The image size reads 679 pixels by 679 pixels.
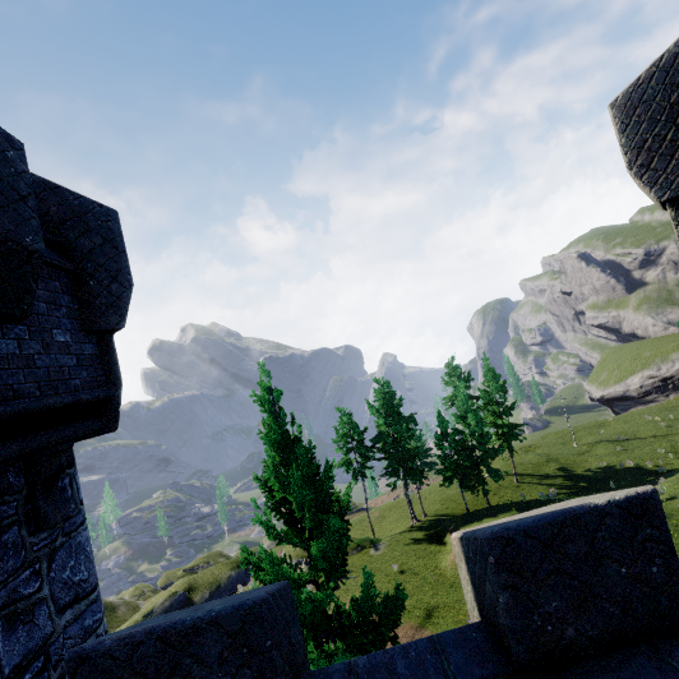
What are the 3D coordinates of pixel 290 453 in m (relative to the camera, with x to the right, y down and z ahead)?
(-1.14, 2.61, 9.54)

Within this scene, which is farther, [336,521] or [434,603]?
[434,603]

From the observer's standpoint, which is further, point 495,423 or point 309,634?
point 495,423

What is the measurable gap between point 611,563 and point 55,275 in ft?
20.6

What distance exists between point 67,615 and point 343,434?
114 feet

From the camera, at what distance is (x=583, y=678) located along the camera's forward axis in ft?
9.39

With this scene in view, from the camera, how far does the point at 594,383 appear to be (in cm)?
6972

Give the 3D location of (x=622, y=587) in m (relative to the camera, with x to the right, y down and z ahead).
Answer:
(2.03, 1.77, 3.03)

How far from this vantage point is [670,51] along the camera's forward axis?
230 inches

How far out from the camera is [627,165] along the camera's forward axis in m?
6.39

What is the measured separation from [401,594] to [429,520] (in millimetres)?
31183

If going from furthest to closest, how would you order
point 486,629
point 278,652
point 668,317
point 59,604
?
1. point 668,317
2. point 59,604
3. point 486,629
4. point 278,652

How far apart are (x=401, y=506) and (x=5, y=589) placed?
46660 millimetres

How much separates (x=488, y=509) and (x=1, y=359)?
36.3m

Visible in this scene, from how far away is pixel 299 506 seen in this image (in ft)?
29.1

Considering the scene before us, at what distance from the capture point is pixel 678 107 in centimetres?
590

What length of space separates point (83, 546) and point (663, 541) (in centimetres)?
606

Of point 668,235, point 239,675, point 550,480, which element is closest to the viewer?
point 239,675

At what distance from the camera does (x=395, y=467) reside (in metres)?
38.0

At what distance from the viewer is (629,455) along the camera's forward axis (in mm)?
42632

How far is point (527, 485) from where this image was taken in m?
41.3

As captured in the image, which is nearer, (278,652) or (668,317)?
(278,652)

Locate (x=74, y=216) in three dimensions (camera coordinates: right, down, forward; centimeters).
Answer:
(-363, -170, 549)
